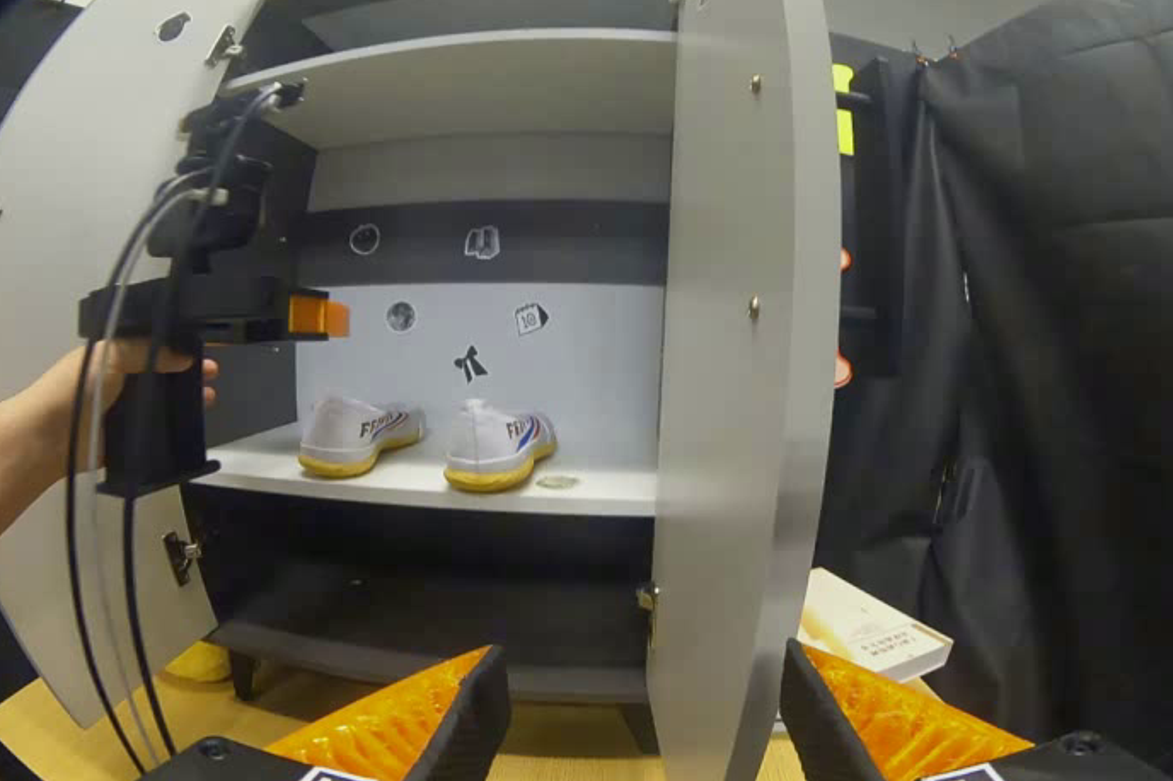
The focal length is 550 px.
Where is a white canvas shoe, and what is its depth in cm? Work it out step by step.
Position in the image: (502, 442)
Endpoints: (451, 440), (536, 460)
Size in pixels = sqrt((536 - 451)^2 + (460 - 440)^2) = 87 px
True size ≈ 7.1 cm
Depth = focal length * true size / size in pixels = 550 * 7.1 / 87 = 44.9 cm
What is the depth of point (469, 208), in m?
0.619
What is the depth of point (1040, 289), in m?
0.738
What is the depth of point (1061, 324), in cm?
70.2
